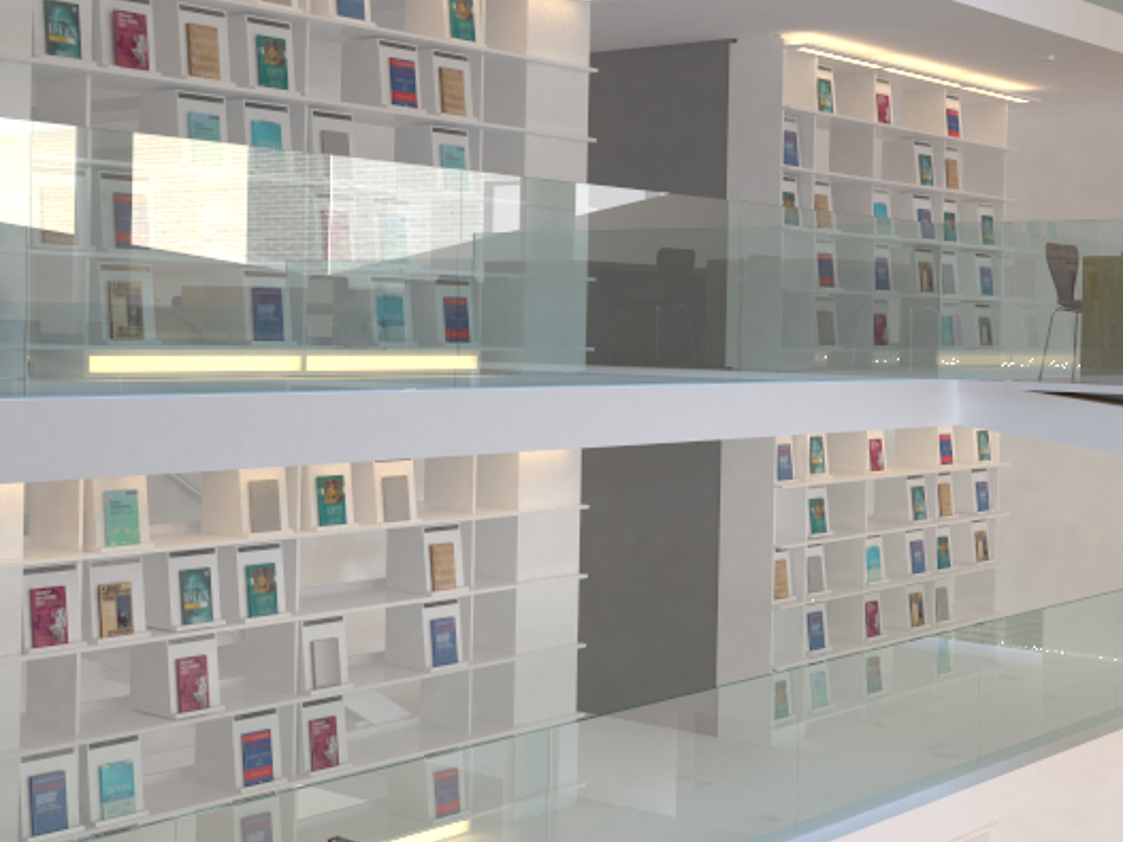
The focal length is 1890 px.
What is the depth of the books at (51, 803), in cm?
665.7
